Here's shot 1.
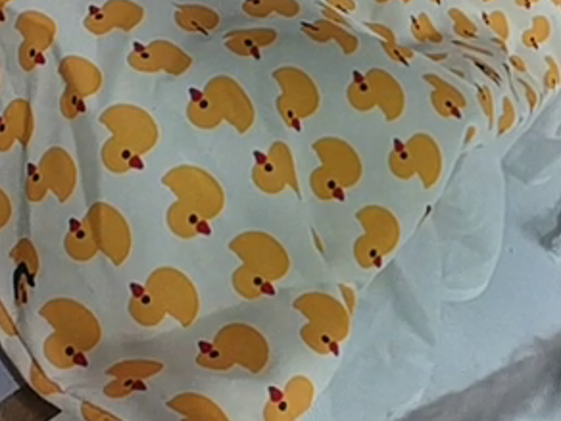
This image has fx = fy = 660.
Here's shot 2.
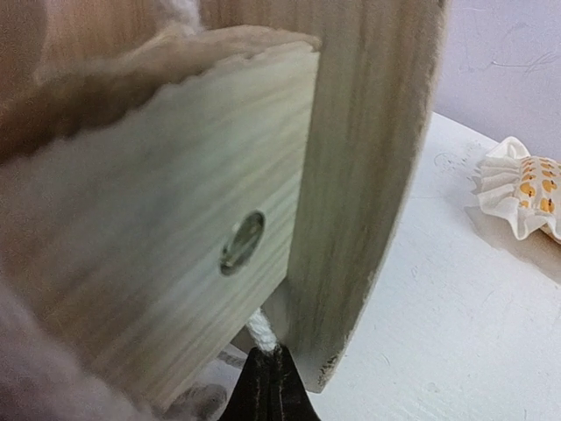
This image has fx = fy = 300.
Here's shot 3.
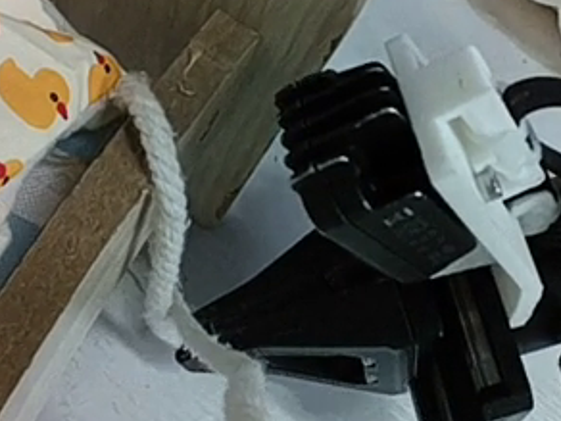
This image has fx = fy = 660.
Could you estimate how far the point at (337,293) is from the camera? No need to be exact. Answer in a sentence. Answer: It's roughly 19 cm from the lens.
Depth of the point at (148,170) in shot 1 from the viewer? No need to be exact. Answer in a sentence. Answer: The point at (148,170) in shot 1 sits about 15 cm away.
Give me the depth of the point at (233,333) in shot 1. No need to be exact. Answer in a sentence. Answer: It's 15 cm away.
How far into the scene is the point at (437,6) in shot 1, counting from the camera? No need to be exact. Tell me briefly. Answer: 25 cm from the camera.
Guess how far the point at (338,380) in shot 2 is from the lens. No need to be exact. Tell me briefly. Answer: 12 cm from the camera.
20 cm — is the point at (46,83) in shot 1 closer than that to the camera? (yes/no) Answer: yes
